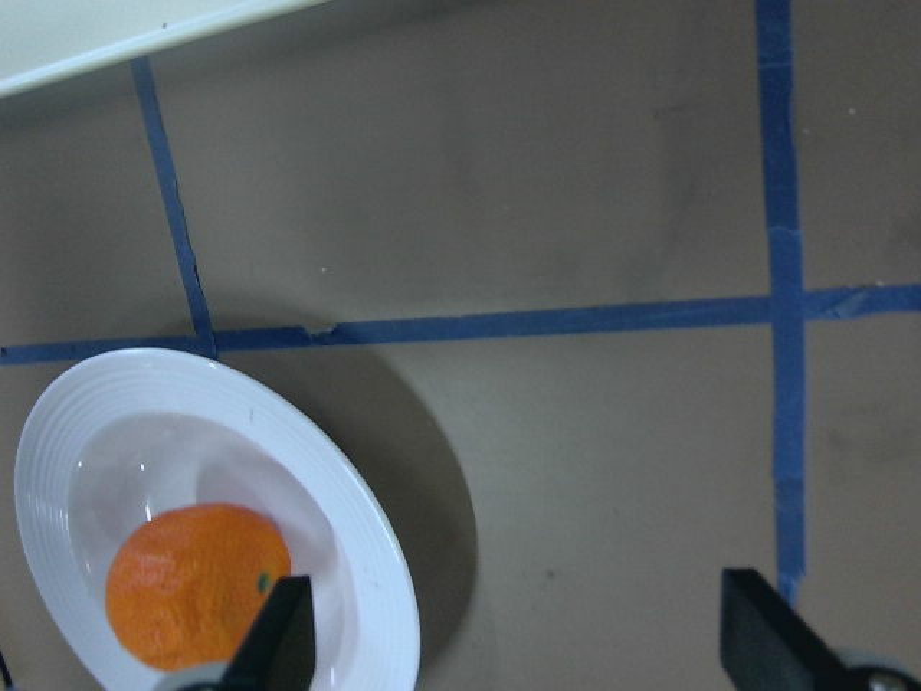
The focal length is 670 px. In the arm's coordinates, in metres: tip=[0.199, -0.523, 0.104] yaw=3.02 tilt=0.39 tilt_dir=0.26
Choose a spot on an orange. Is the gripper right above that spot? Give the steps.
Orange: pixel (193, 575)
Spot straight below the gripper: (594, 433)
Gap right in the image ≈ -0.154 m
Gap up in the image ≈ -0.060 m
Image right, in the arm's axes = (cos(yaw), sin(yaw)) = (cos(3.02), sin(3.02)) = (-0.993, 0.121)
Image up, in the arm's axes = (-sin(yaw), cos(yaw)) = (-0.121, -0.993)
Move = gap right · image right + gap up · image up = -0.154 · (-0.993, 0.121) + (-0.060) · (-0.121, -0.993) = (0.160, 0.041) m
Goal = tip + move = (0.199, -0.523) + (0.160, 0.041) = (0.359, -0.482) m
Length of the move = √(0.160² + 0.041²) = 0.165 m
Lined up (within 0.02 m)? 0.165 ≥ 0.02, so no
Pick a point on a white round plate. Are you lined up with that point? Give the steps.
White round plate: pixel (141, 432)
Spot straight below the gripper: (594, 433)
Gap right in the image ≈ -0.208 m
Gap up in the image ≈ -0.016 m
Image right, in the arm's axes = (cos(yaw), sin(yaw)) = (cos(3.02), sin(3.02)) = (-0.993, 0.121)
Image up, in the arm's axes = (-sin(yaw), cos(yaw)) = (-0.121, -0.993)
Move = gap right · image right + gap up · image up = -0.208 · (-0.993, 0.121) + (-0.016) · (-0.121, -0.993) = (0.208, -0.009) m
Goal = tip + move = (0.199, -0.523) + (0.208, -0.009) = (0.407, -0.532) m
Length of the move = √(0.208² + (-0.009)²) = 0.208 m
Lined up (within 0.02 m)? 0.208 ≥ 0.02, so no
